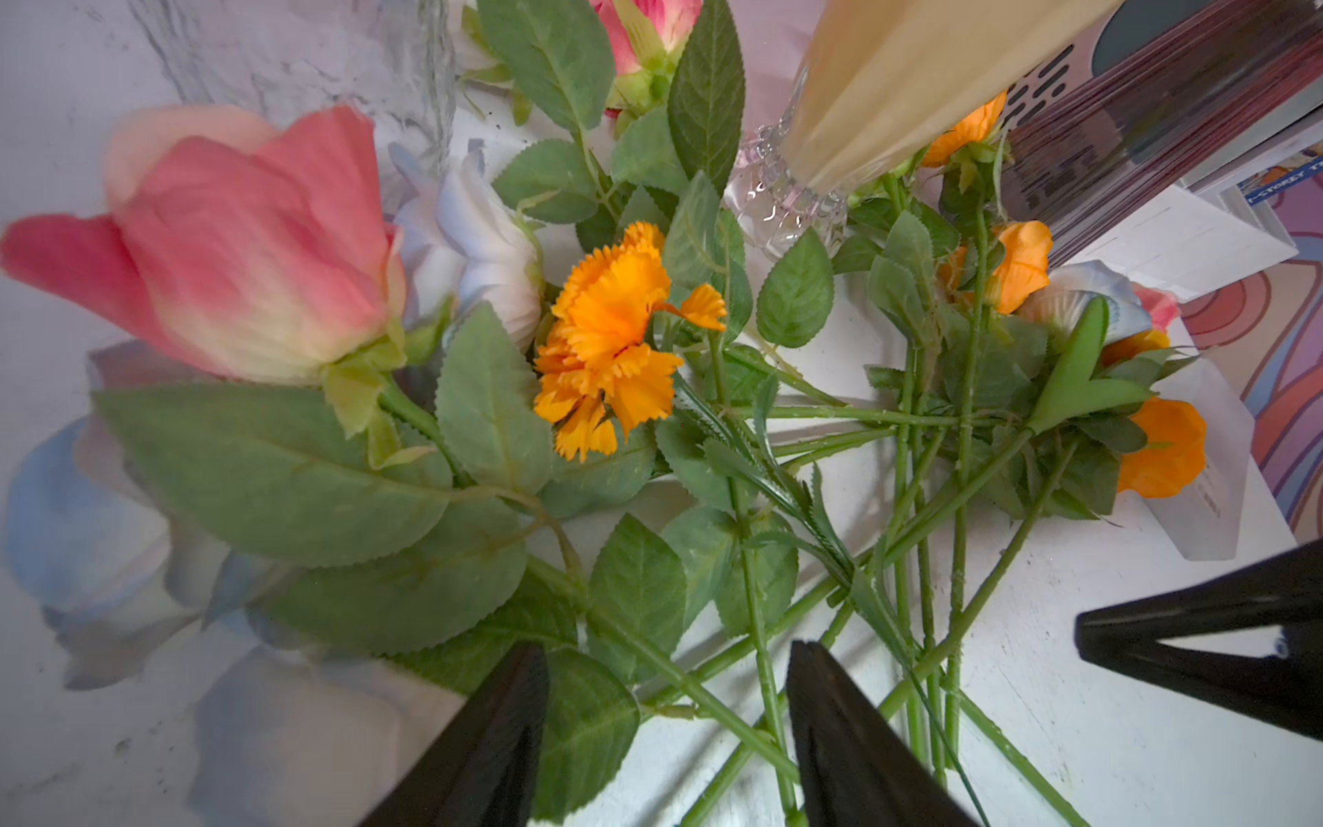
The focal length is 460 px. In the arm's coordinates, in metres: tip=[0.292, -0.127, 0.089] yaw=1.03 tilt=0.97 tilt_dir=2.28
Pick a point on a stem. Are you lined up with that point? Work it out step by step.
Stem: pixel (539, 570)
Where the gripper would land, going straight down: (610, 660)
Gap right in the picture ≈ -0.019 m
Gap up in the picture ≈ 0.022 m
Picture right, in the arm's axes = (cos(yaw), sin(yaw)) = (cos(1.03), sin(1.03)) = (0.515, 0.857)
Picture up, in the arm's axes = (-sin(yaw), cos(yaw)) = (-0.857, 0.515)
Move = gap right × picture right + gap up × picture up = -0.019 × (0.515, 0.857) + 0.022 × (-0.857, 0.515) = (-0.029, -0.005) m
New position = tip + move = (0.292, -0.127) + (-0.029, -0.005) = (0.263, -0.132) m
Distance to move = √((-0.029)² + (-0.005)²) = 0.029 m
Lined up (within 0.02 m)? 0.029 ≥ 0.02, so no
